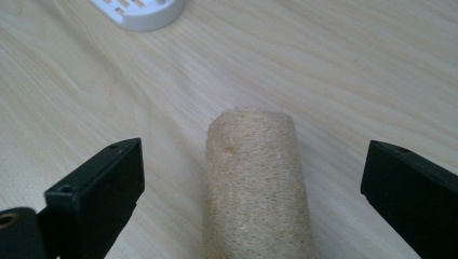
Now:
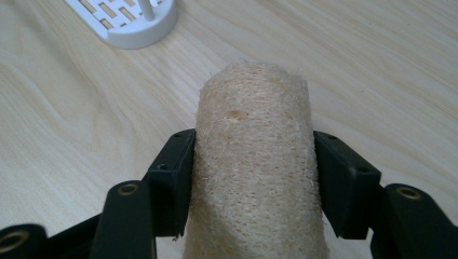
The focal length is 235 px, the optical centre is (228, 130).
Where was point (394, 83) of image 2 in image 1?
[385, 53]
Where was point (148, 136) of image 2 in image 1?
[160, 102]
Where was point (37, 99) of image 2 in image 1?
[58, 75]
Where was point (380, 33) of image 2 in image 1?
[369, 14]
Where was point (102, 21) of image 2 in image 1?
[117, 9]
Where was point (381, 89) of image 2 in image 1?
[373, 58]
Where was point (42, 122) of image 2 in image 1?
[63, 93]
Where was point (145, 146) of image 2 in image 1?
[157, 110]
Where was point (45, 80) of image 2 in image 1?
[66, 59]
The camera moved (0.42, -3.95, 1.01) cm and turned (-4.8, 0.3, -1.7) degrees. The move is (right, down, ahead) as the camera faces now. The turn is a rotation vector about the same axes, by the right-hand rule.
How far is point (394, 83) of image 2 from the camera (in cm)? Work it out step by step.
In image 1: (385, 53)
Lens distortion: small
Without the rotation = (385, 53) rotated by (4.8, -0.3, 1.7) degrees = (391, 36)
Parallax in y = 36 - 83 = -47 px
Pixels from centre = 36 - 130 = -94 px
Depth = (focal length * move down - pixels from centre * move ahead) / parallax = (235 * (-3.95) - (-94) * 1.01) / (-47) = (-928.25 - (-94.94)) / (-47) = -833.31 / (-47) = 17.7 cm
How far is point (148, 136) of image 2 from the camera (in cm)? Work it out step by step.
In image 1: (160, 102)
Lens distortion: small
Without the rotation = (160, 102) rotated by (4.8, -0.3, 1.7) degrees = (159, 80)
Parallax in y = 80 - 136 = -56 px
Pixels from centre = 80 - 130 = -50 px
Depth = (focal length * move down - pixels from centre * move ahead) / parallax = (235 * (-3.95) - (-50) * 1.01) / (-56) = (-928.25 - (-50.5)) / (-56) = -877.75 / (-56) = 15.7 cm
